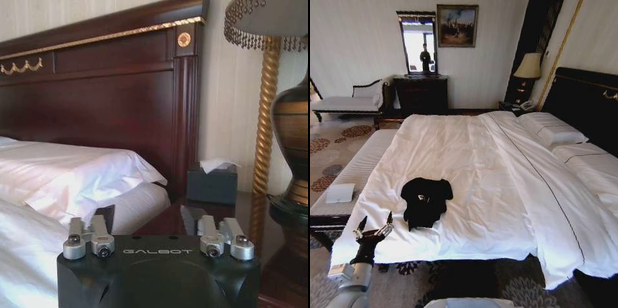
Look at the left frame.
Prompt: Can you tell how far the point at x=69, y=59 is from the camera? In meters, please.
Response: The point at x=69, y=59 sits about 1.077 m away.

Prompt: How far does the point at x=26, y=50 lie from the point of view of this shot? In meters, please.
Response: Somewhere near 1.179 m.

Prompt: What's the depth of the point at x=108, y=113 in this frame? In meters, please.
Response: Roughly 1.017 m from the viewpoint.

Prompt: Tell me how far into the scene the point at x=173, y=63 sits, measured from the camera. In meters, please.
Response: Close to 0.842 m.

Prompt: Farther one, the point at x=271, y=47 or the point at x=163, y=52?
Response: Farther: the point at x=163, y=52

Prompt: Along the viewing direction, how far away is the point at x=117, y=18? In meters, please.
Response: The camera is 0.920 m from the point at x=117, y=18.

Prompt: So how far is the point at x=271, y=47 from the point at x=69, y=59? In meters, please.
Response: Roughly 0.790 m.

